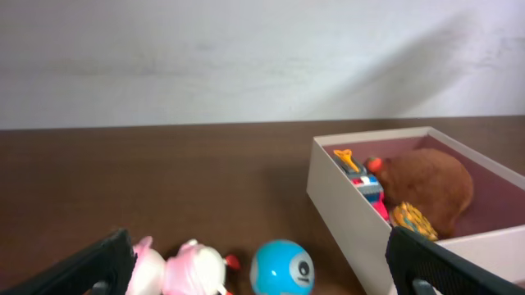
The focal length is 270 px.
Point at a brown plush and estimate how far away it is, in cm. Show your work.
Location: (425, 179)
Endpoints: (413, 205), (446, 154)
Apparent size = sqrt((446 - 413)^2 + (205 - 154)^2) = 61 px
Actual size: about 7.5 cm
Distance = focal length * actual size / apparent size = 270 * 7.5 / 61 = 33.2 cm
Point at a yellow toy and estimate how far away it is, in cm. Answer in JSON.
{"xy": [407, 217], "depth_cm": 30.3}
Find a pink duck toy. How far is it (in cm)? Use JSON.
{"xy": [190, 274], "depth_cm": 23.4}
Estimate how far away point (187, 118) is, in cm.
61.3
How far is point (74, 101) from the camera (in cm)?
56.5
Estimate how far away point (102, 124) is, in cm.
59.7
